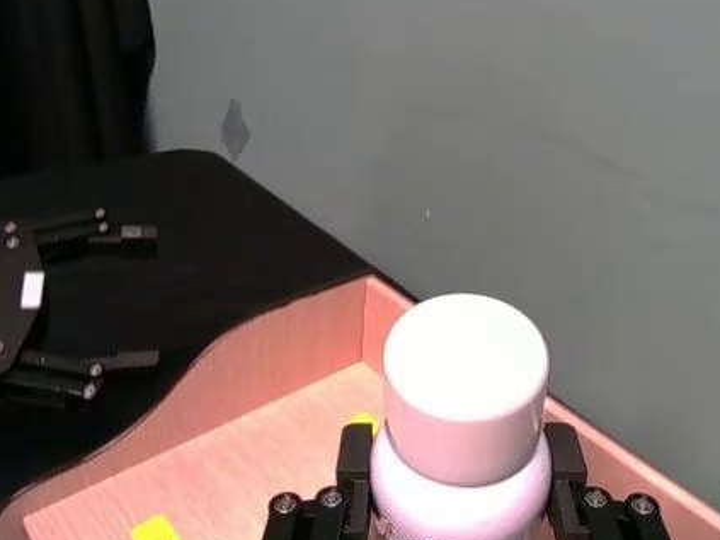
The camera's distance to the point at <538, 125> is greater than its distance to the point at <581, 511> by 29.7 centimetres.
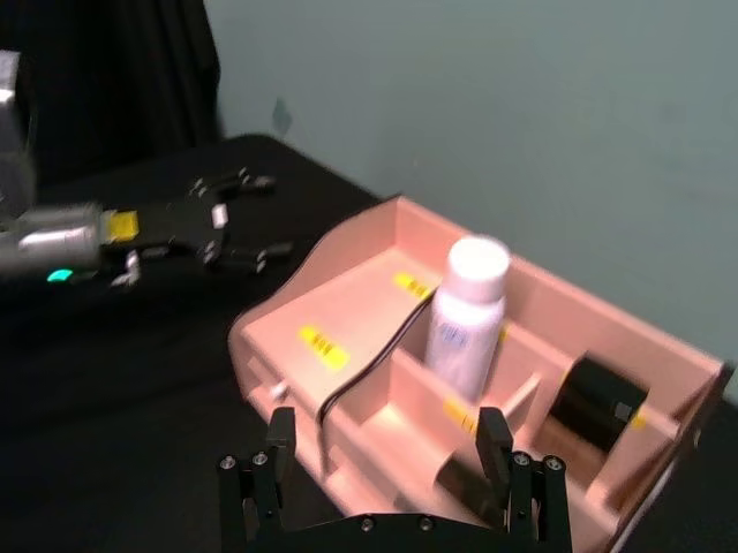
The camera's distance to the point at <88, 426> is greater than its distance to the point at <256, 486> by 25.3 centimetres.
